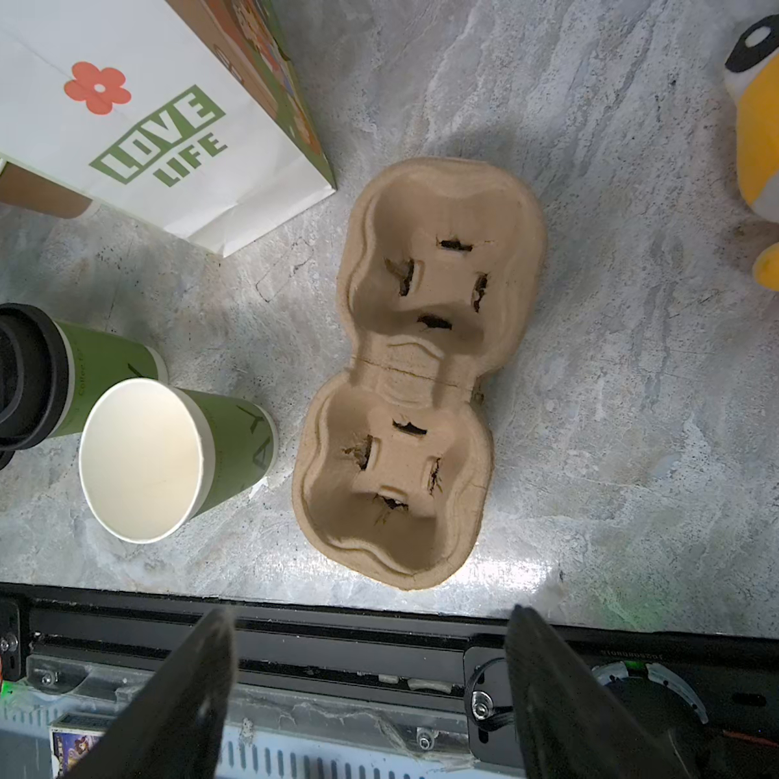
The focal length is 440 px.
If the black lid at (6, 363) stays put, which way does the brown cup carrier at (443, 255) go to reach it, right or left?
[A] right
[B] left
[B]
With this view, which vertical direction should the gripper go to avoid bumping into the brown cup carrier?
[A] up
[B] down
[B]
